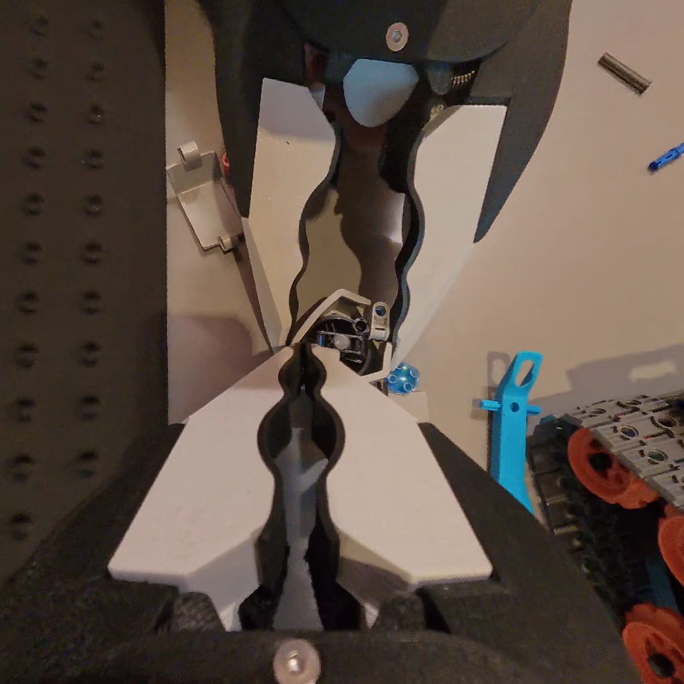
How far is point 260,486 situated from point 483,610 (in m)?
0.042

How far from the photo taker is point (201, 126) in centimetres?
21.1

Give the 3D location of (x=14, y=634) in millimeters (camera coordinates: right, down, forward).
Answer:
(-45, 40, 47)

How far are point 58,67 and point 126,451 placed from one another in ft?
0.570

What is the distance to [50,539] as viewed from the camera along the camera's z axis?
0.196 ft

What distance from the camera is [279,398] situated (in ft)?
0.331

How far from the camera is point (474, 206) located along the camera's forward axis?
0.147m

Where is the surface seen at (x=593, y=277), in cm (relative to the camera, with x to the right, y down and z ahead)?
(12.9, -3.0, 23.0)

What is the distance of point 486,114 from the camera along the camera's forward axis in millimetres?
135

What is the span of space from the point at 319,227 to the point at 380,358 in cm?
7.8

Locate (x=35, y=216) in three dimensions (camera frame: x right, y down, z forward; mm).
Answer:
(-129, -52, 164)

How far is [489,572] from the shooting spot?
0.207ft

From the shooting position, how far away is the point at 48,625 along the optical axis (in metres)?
0.048

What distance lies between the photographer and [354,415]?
0.319 feet

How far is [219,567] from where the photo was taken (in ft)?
0.195
